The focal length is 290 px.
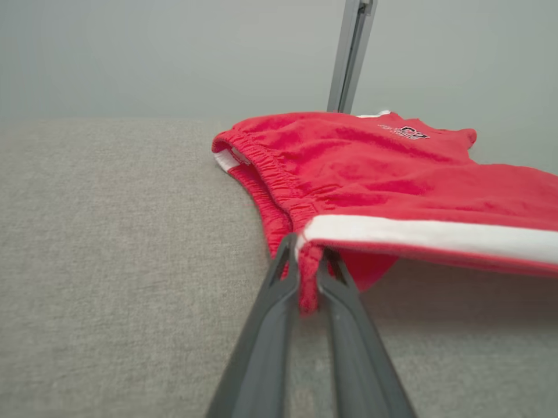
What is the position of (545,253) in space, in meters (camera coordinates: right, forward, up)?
(0.115, 0.107, -0.019)

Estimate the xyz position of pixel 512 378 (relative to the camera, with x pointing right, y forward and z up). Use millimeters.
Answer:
(126, 132, -92)

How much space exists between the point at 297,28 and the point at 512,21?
21.27 inches

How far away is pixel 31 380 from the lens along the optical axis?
0.114 meters

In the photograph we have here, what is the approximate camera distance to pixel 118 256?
168mm

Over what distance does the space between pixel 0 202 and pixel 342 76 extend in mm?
640

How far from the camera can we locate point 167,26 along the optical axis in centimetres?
56.0

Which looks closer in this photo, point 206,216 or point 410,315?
point 410,315

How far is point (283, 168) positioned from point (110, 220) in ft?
0.392

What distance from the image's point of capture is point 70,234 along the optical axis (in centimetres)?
18.1

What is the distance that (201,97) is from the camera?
643 mm

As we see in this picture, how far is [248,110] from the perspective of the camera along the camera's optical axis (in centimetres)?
67.0

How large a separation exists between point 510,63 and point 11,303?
3.347 feet

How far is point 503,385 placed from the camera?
12.9 cm

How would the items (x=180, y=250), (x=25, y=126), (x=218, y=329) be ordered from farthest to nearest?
(x=25, y=126)
(x=180, y=250)
(x=218, y=329)

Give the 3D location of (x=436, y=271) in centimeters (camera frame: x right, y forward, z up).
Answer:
(10.5, 17.6, -4.2)

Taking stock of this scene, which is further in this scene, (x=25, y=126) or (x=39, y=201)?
(x=25, y=126)

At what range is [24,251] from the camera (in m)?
0.170

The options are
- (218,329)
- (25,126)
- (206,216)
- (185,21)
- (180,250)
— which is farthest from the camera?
(185,21)

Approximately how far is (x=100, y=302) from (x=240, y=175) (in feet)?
0.415

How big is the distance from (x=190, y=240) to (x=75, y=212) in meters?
0.082

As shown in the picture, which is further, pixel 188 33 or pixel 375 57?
pixel 375 57

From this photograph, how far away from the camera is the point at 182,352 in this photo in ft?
0.412
